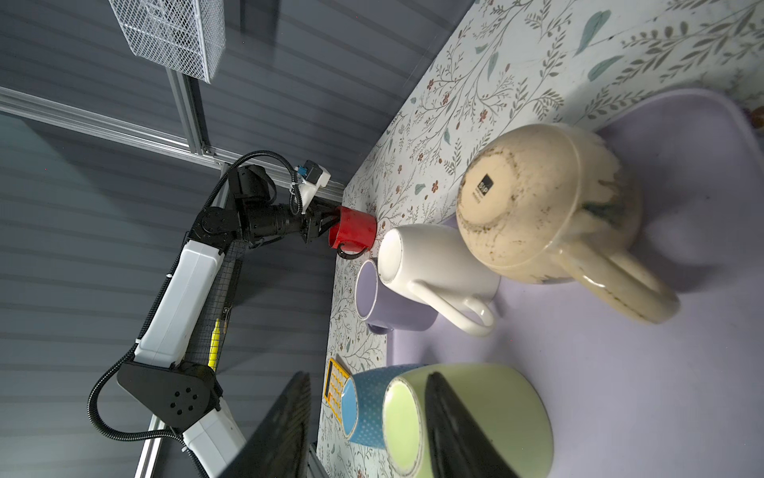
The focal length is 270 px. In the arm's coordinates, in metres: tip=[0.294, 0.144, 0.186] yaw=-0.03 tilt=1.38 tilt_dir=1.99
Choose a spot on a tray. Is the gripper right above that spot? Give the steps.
Tray: pixel (651, 394)
Spot straight below the gripper: (641, 403)
Error right in the picture ≈ 0.007 m
Error up in the picture ≈ 0.003 m
Picture right, in the arm's axes = (cos(yaw), sin(yaw)) = (cos(-0.03), sin(-0.03)) = (1.000, -0.030)
Picture up, in the arm's axes = (-sin(yaw), cos(yaw)) = (0.030, 1.000)
Move = error right × picture right + error up × picture up = 0.007 × (1.000, -0.030) + 0.003 × (0.030, 1.000) = (0.007, 0.003) m
New position = tip + move = (0.294, 0.144) + (0.007, 0.003) = (0.301, 0.147) m
Length of the move = √(0.007² + 0.003²) = 0.008 m
Lined up (within 0.02 m)? 0.008 < 0.02, so yes
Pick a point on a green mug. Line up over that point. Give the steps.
Green mug: pixel (499, 399)
Spot straight below the gripper: (641, 403)
Error right in the picture ≈ -0.068 m
Error up in the picture ≈ 0.007 m
Picture right, in the arm's axes = (cos(yaw), sin(yaw)) = (cos(-0.03), sin(-0.03)) = (1.000, -0.030)
Picture up, in the arm's axes = (-sin(yaw), cos(yaw)) = (0.030, 1.000)
Move = error right × picture right + error up × picture up = -0.068 × (1.000, -0.030) + 0.007 × (0.030, 1.000) = (-0.068, 0.009) m
New position = tip + move = (0.294, 0.144) + (-0.068, 0.009) = (0.226, 0.153) m
Length of the move = √((-0.068)² + 0.009²) = 0.069 m
Lined up before the move (within 0.02 m)? 0.069 ≥ 0.02, so no
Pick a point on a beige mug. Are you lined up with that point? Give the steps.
Beige mug: pixel (550, 196)
Spot straight below the gripper: (641, 403)
Error right in the picture ≈ 0.042 m (measured in the arm's xy plane; from this camera angle, the point appears left of the landing spot)
Error up in the picture ≈ 0.083 m
Picture right, in the arm's axes = (cos(yaw), sin(yaw)) = (cos(-0.03), sin(-0.03)) = (1.000, -0.030)
Picture up, in the arm's axes = (-sin(yaw), cos(yaw)) = (0.030, 1.000)
Move = error right × picture right + error up × picture up = 0.042 × (1.000, -0.030) + 0.083 × (0.030, 1.000) = (0.044, 0.082) m
New position = tip + move = (0.294, 0.144) + (0.044, 0.082) = (0.338, 0.226) m
Length of the move = √(0.044² + 0.082²) = 0.093 m
Lined up (within 0.02 m)? 0.093 ≥ 0.02, so no
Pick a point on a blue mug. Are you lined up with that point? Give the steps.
Blue mug: pixel (362, 399)
Spot straight below the gripper: (641, 403)
Error right in the picture ≈ -0.185 m
Error up in the picture ≈ 0.015 m
Picture right, in the arm's axes = (cos(yaw), sin(yaw)) = (cos(-0.03), sin(-0.03)) = (1.000, -0.030)
Picture up, in the arm's axes = (-sin(yaw), cos(yaw)) = (0.030, 1.000)
Move = error right × picture right + error up × picture up = -0.185 × (1.000, -0.030) + 0.015 × (0.030, 1.000) = (-0.185, 0.021) m
New position = tip + move = (0.294, 0.144) + (-0.185, 0.021) = (0.109, 0.165) m
Length of the move = √((-0.185)² + 0.021²) = 0.186 m
Lined up (within 0.02 m)? 0.186 ≥ 0.02, so no
